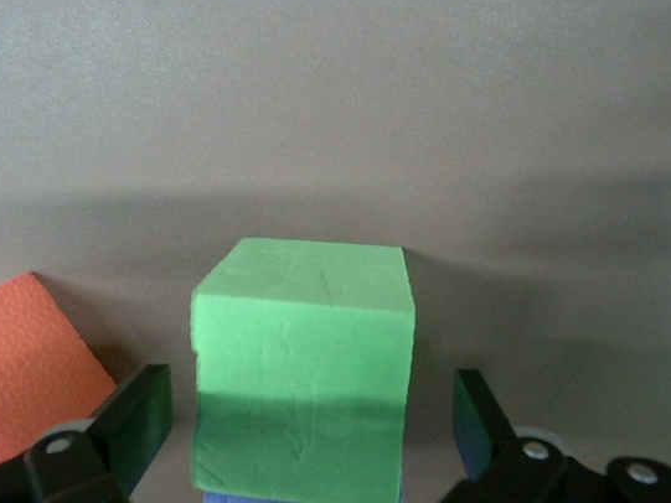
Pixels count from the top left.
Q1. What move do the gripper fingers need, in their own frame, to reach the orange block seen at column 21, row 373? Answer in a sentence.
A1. Go 0.101 m to the left, 0.006 m up and 0.001 m forward.

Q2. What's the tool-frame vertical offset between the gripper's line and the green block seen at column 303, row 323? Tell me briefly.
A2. Looks like 0.038 m up.

